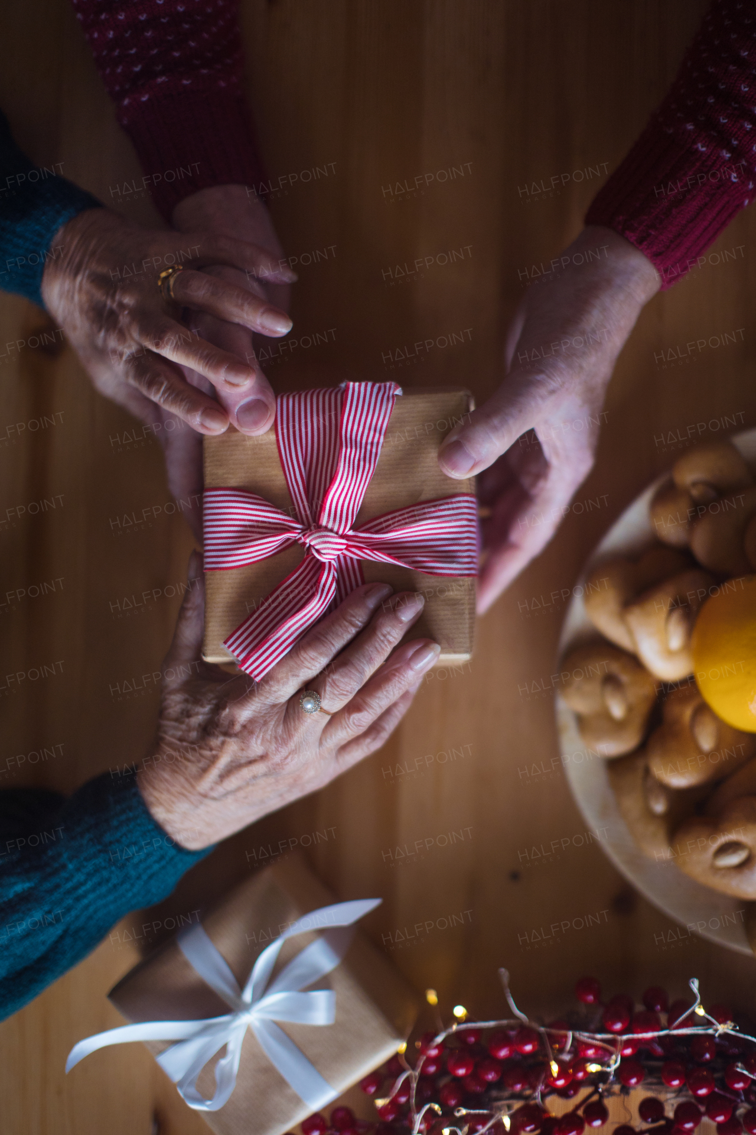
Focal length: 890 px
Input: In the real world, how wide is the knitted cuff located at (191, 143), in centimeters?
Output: Somewhere near 7.8cm.
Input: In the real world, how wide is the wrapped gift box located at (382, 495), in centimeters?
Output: About 13.7cm, judging by the image.
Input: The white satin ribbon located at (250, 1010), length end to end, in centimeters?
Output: My estimate is 19.1cm.
